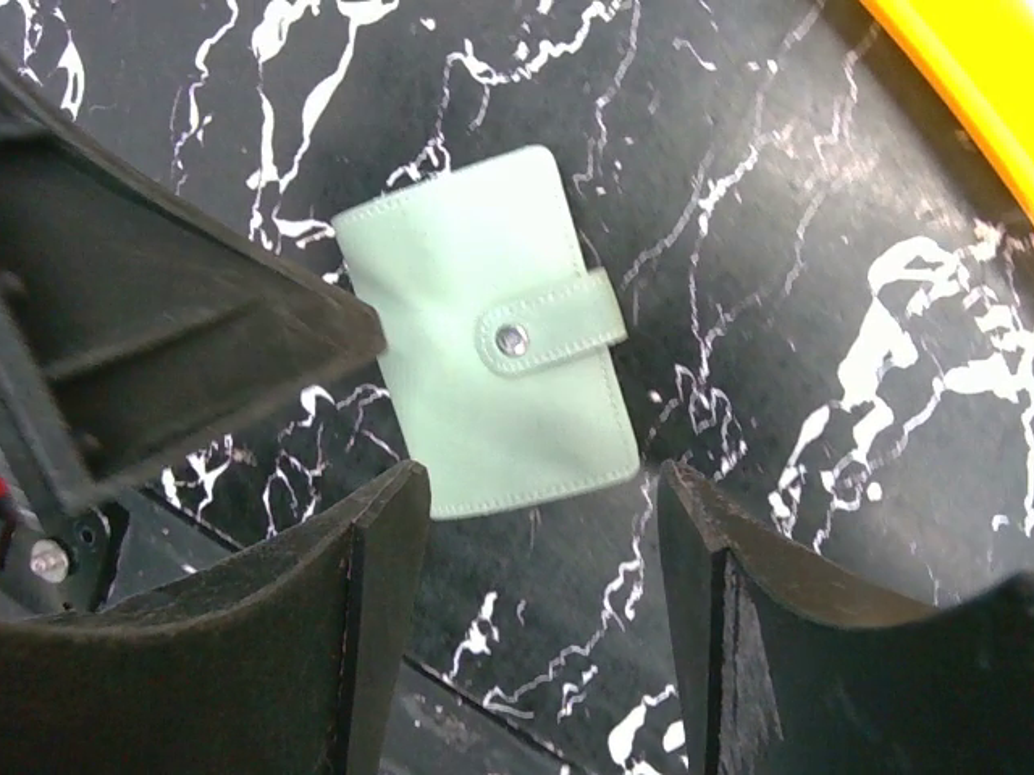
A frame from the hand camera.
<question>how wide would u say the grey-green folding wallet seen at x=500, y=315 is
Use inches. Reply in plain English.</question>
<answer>The real-world width of the grey-green folding wallet seen at x=500, y=315 is close to 3.1 inches.</answer>
